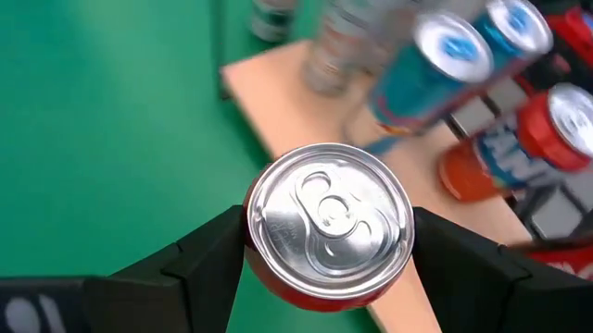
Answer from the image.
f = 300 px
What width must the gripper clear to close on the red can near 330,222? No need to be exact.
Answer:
I'd say 5 cm.
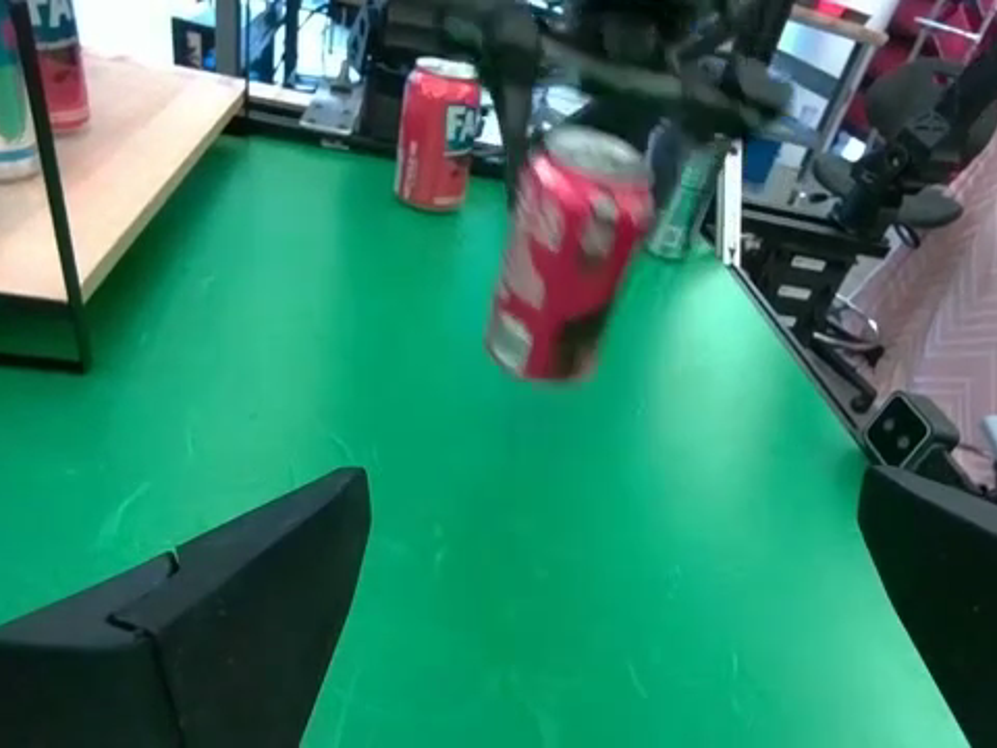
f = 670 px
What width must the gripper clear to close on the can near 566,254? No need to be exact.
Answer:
I'd say 6 cm.
